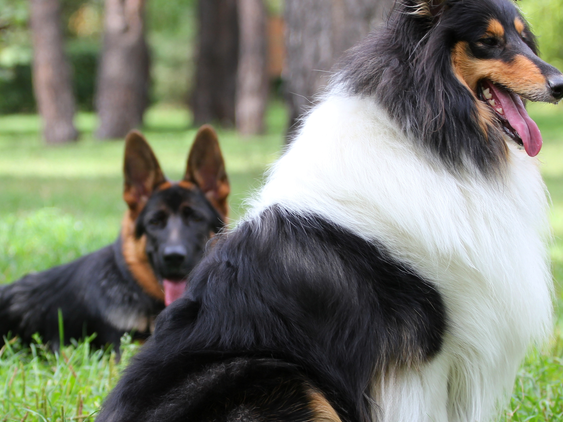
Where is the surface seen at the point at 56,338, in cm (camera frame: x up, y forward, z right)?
(-76, 445, -134)

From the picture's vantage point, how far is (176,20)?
125 feet

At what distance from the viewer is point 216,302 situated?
255cm

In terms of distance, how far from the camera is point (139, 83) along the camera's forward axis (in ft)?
59.1

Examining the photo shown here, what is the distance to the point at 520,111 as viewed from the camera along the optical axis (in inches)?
106

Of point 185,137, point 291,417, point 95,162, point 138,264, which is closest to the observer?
point 291,417

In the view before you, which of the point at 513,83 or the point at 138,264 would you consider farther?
the point at 138,264

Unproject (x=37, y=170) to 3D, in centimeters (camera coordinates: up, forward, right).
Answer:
(68, 1270, -411)

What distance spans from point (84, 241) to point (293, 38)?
8.97 ft

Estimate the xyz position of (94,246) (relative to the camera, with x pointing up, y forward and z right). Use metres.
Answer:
(-0.31, 6.46, -1.61)

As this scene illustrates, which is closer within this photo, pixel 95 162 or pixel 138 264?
pixel 138 264

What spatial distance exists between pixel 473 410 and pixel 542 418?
722 millimetres

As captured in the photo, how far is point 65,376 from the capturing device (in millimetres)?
3786

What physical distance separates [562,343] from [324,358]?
217 centimetres

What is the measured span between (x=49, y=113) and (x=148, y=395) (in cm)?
1585

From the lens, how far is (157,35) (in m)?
39.4

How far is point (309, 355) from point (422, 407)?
448 millimetres

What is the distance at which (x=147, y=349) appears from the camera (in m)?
2.61

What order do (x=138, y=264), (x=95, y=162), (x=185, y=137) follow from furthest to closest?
(x=185, y=137) → (x=95, y=162) → (x=138, y=264)

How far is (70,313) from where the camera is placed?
4454 mm

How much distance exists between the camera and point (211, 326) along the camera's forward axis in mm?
2514

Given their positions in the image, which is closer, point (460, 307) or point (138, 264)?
point (460, 307)

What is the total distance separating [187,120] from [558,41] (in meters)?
16.3
